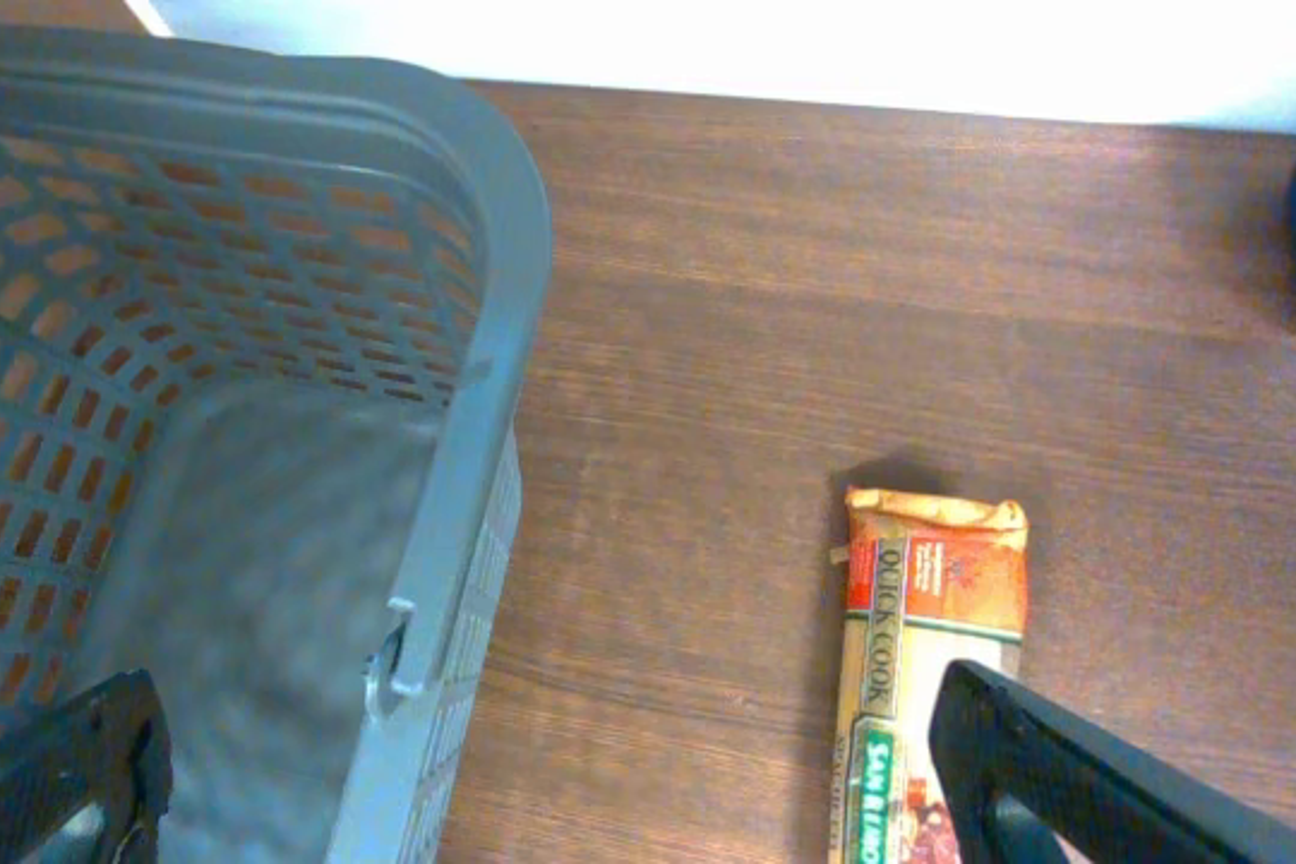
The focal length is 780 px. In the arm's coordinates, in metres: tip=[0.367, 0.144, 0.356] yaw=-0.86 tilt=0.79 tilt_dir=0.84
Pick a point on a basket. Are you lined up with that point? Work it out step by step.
Basket: pixel (171, 255)
Where the gripper would land if lowered vertically: (631, 703)
Gap right in the picture ≈ -0.201 m
Gap up in the picture ≈ 0.193 m
Picture right, in the arm's axes = (cos(yaw), sin(yaw)) = (cos(-0.86), sin(-0.86)) = (0.652, -0.758)
Picture up, in the arm's axes = (-sin(yaw), cos(yaw)) = (0.758, 0.652)
Move = gap right * picture right + gap up * picture up = -0.201 * (0.652, -0.758) + 0.193 * (0.758, 0.652) = (0.015, 0.278) m
Target = tip + move = (0.367, 0.144) + (0.015, 0.278) = (0.382, 0.422) m
Distance to move = sqrt(0.015^2 + 0.278^2) = 0.278 m
Lined up (within 0.02 m)? 0.278 >= 0.02, so no
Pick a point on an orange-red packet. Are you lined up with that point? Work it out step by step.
Orange-red packet: pixel (939, 548)
Where the gripper would land if lowered vertically: (631, 703)
Gap right in the picture ≈ 0.164 m
Gap up in the picture ≈ 0.079 m
Picture right, in the arm's axes = (cos(yaw), sin(yaw)) = (cos(-0.86), sin(-0.86)) = (0.652, -0.758)
Picture up, in the arm's axes = (-sin(yaw), cos(yaw)) = (0.758, 0.652)
Move = gap right * picture right + gap up * picture up = 0.164 * (0.652, -0.758) + 0.079 * (0.758, 0.652) = (0.167, -0.073) m
Target = tip + move = (0.367, 0.144) + (0.167, -0.073) = (0.534, 0.071) m
Distance to move = sqrt(0.167^2 + (-0.073)^2) = 0.182 m
Lined up (within 0.02 m)? 0.182 >= 0.02, so no
